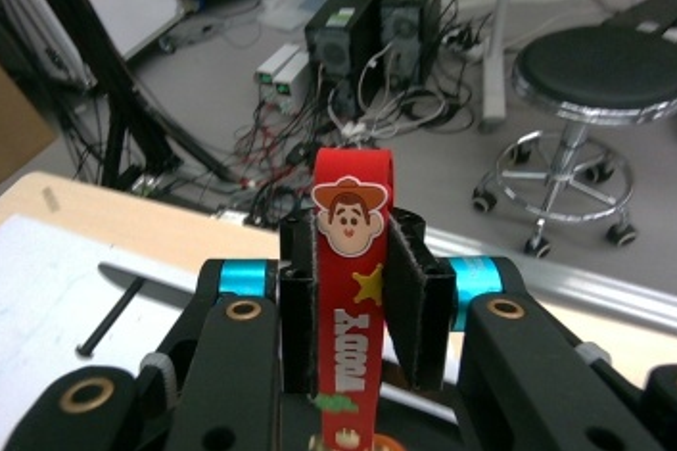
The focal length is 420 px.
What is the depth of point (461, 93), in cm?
146.1
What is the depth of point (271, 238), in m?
0.465
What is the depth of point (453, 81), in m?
1.511
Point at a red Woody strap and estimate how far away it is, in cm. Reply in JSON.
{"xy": [351, 194], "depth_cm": 9.0}
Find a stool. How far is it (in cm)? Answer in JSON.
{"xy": [605, 75], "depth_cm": 77.2}
